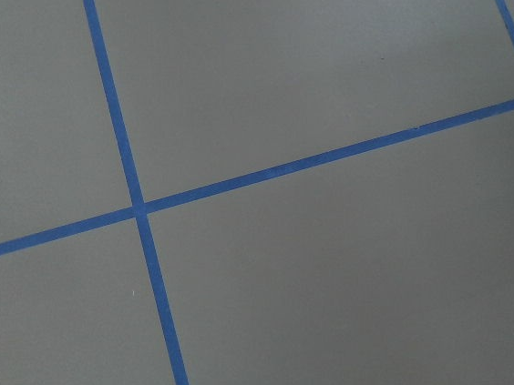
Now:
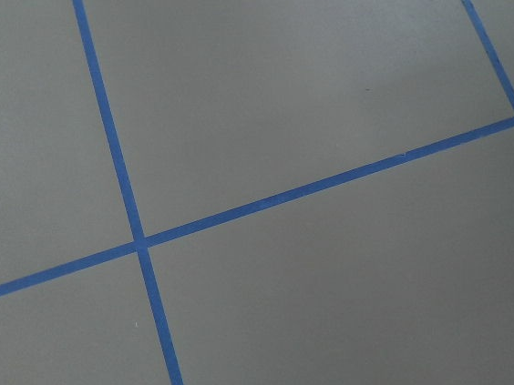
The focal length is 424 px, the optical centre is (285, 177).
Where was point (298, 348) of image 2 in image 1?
[301, 322]
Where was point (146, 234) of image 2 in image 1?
[145, 199]
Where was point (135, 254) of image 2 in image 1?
[133, 220]
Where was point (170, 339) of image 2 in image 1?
[169, 310]
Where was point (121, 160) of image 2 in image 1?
[121, 121]
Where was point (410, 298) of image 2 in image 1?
[418, 276]
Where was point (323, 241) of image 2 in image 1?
[331, 214]
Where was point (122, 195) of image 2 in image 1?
[121, 158]
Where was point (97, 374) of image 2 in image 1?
[91, 343]
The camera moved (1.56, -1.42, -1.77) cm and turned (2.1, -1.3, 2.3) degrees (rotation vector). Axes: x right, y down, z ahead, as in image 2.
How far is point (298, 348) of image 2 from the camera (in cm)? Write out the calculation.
Match in image 1: (301, 322)
Lens distortion: small
Without the rotation = (301, 322) rotated by (-2.1, 1.3, -2.3) degrees = (317, 339)
Parallax in x = 317 - 298 = 19 px
Pixels from centre = 317 - 285 = 32 px
Depth = (focal length * move right - pixels from centre * move ahead) / parallax = (424 * 1.56 - 32 * (-1.77)) / 19 = (661.44 - (-56.64)) / 19 = 718.08 / 19 = 37.8 cm
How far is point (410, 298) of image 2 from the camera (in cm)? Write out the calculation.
Match in image 1: (418, 276)
Lens distortion: small
Without the rotation = (418, 276) rotated by (-2.1, 1.3, -2.3) degrees = (434, 288)
Parallax in x = 434 - 410 = 24 px
Pixels from centre = 434 - 285 = 149 px
Depth = (focal length * move right - pixels from centre * move ahead) / parallax = (424 * 1.56 - 149 * (-1.77)) / 24 = (661.44 - (-263.73)) / 24 = 925.17 / 24 = 38.5 cm
